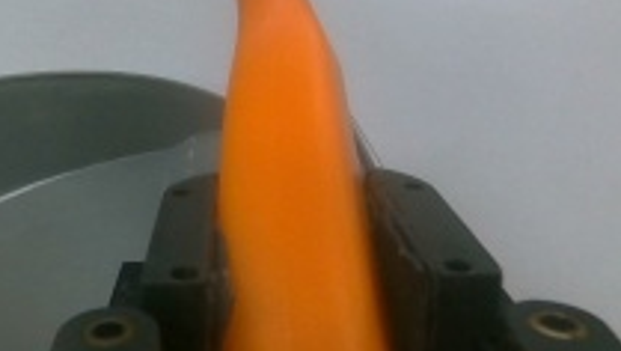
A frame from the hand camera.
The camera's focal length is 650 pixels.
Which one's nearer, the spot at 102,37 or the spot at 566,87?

spot at 566,87

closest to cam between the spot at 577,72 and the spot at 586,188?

spot at 586,188

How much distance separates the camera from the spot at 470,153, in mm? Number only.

204

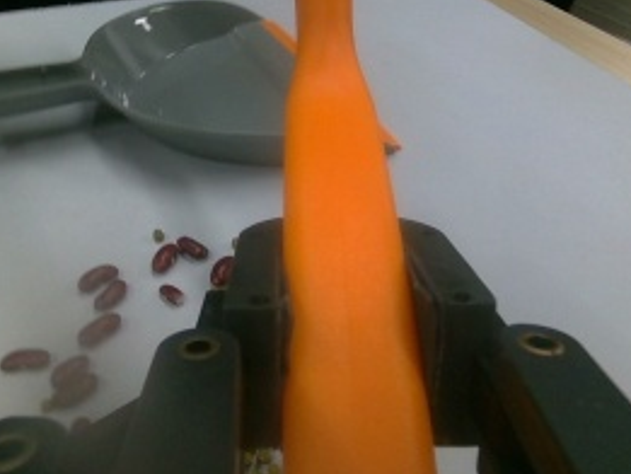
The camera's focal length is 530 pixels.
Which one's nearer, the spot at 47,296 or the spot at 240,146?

spot at 47,296

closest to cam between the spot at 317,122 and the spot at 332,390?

spot at 332,390

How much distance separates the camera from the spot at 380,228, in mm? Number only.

90

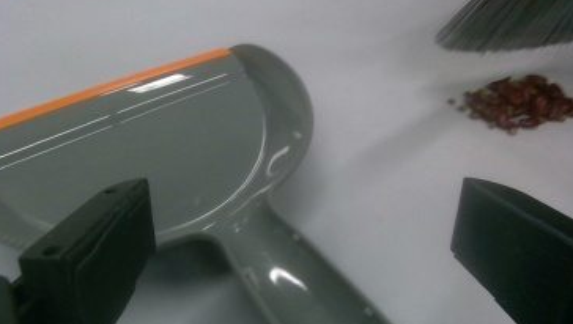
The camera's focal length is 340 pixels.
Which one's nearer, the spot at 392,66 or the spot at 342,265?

spot at 342,265

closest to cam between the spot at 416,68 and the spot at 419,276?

spot at 419,276

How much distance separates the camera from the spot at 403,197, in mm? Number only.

185

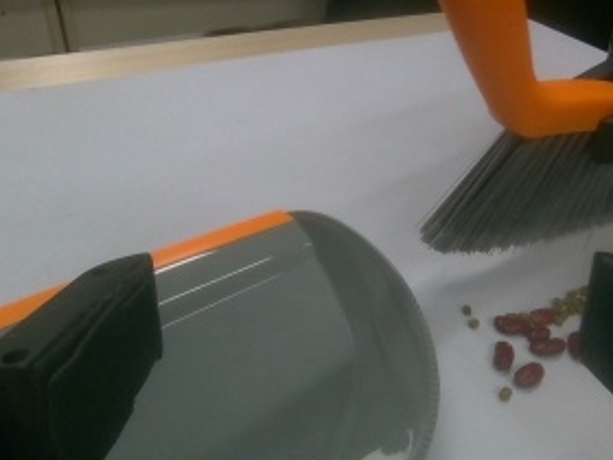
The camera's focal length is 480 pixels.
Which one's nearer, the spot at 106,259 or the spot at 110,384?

spot at 110,384

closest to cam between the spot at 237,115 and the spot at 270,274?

spot at 270,274

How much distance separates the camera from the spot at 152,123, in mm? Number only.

314

